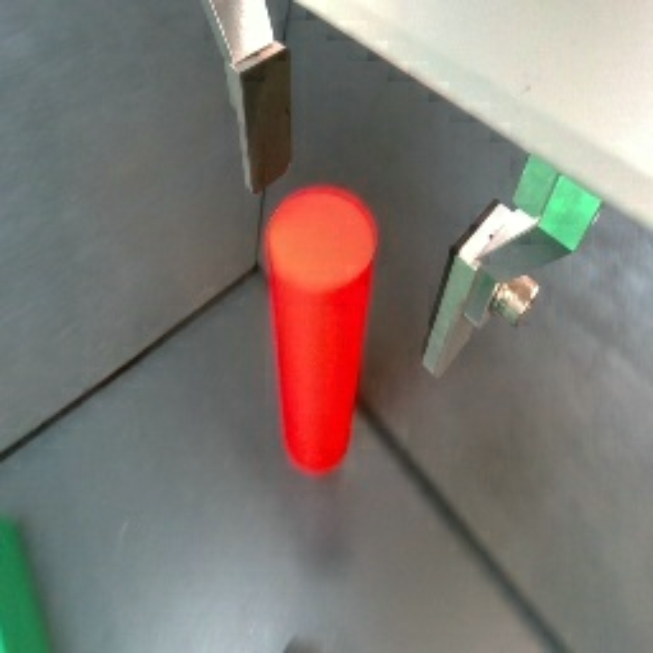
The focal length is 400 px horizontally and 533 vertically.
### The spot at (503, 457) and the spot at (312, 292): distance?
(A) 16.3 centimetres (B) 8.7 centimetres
A

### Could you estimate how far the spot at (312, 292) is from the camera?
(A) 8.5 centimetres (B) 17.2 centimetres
B

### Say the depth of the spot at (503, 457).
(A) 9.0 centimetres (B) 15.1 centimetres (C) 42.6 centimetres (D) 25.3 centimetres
D

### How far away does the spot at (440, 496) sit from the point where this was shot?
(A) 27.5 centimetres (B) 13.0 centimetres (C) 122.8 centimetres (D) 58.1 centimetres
A

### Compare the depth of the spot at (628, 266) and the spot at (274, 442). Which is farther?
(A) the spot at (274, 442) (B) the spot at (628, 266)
A

